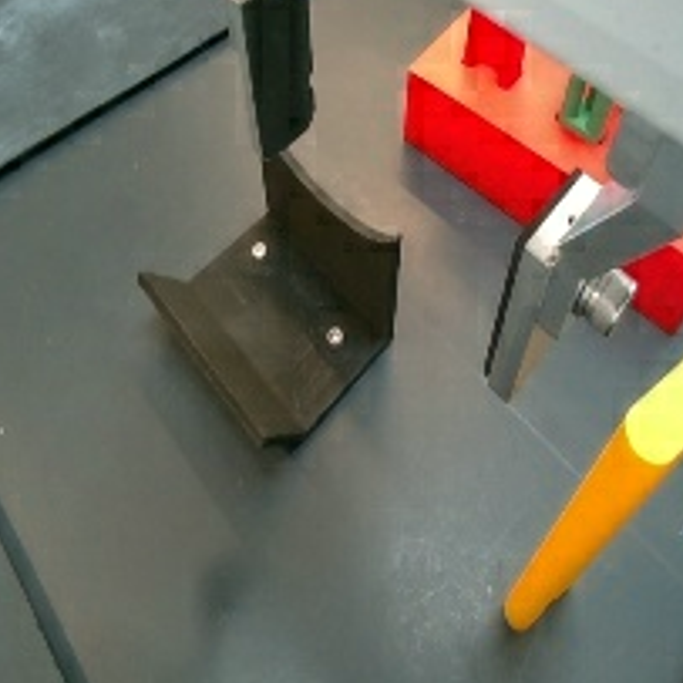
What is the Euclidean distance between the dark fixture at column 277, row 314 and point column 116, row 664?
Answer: Approximately 17.1 cm
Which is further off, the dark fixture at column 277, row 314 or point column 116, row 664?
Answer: The dark fixture at column 277, row 314
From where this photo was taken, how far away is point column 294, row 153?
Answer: Approximately 42.2 cm
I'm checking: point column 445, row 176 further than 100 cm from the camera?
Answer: No
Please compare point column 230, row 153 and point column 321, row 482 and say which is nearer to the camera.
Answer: Point column 321, row 482
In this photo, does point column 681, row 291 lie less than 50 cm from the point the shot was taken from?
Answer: Yes
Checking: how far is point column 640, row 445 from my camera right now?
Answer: Approximately 14.6 cm
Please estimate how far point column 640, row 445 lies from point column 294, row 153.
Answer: Approximately 33.1 cm
